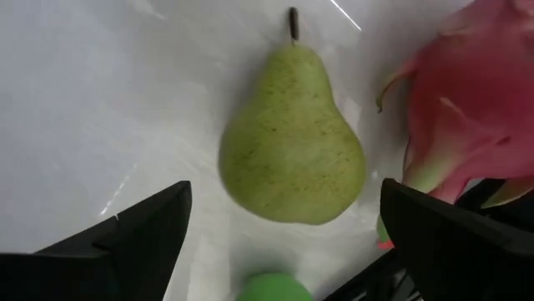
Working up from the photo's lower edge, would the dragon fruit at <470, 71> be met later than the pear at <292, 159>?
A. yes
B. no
A.
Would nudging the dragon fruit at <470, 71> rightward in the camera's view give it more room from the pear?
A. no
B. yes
B.
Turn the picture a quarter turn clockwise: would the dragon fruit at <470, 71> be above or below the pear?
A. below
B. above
A.
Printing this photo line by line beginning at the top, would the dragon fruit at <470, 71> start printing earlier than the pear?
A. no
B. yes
B.
